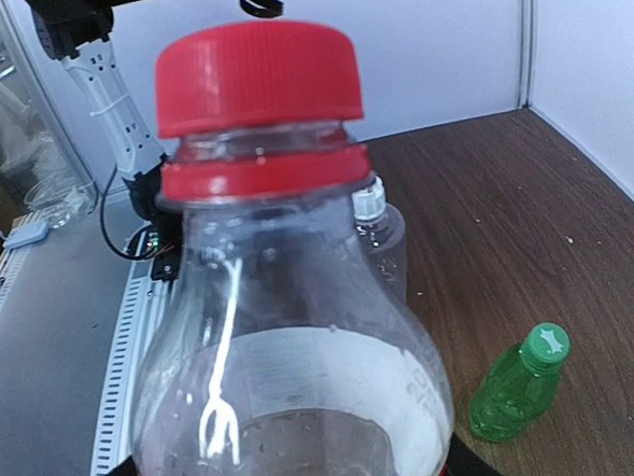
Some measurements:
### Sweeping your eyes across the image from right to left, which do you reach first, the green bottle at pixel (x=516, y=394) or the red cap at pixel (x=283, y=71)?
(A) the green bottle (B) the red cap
A

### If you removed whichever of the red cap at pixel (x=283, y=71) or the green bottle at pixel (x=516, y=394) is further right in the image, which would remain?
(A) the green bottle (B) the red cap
B

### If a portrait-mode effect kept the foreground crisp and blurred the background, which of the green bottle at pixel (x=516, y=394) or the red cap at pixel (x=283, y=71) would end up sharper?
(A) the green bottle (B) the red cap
B

